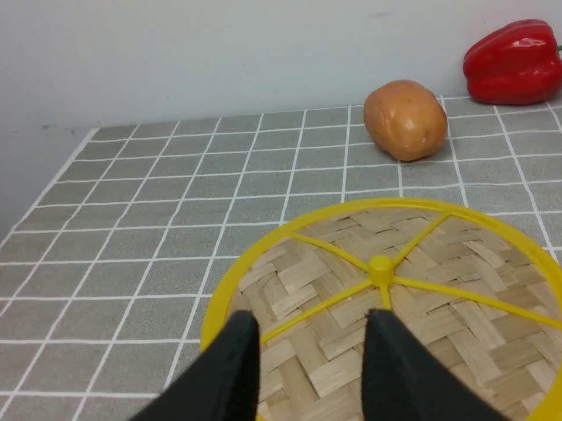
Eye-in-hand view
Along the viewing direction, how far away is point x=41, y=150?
Point x=41, y=150 lies at roughly 66 centimetres from the camera.

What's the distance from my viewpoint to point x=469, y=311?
The distance between the lens and point x=469, y=311 is 28 centimetres.

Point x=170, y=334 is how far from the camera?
Point x=170, y=334 is at a depth of 34 centimetres.

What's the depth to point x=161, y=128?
From the viewpoint of this photo, point x=161, y=128 is 59 centimetres away.

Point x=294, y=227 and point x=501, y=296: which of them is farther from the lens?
Of the two, point x=294, y=227 and point x=501, y=296, the farther is point x=294, y=227.

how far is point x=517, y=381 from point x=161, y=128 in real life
The estimated distance from point x=517, y=381 to point x=161, y=128 is 45 centimetres.

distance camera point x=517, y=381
From the viewpoint of this photo, point x=517, y=381 is 25 centimetres away.

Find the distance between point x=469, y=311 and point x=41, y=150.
From point x=469, y=311 to point x=41, y=150 it is 56 centimetres.

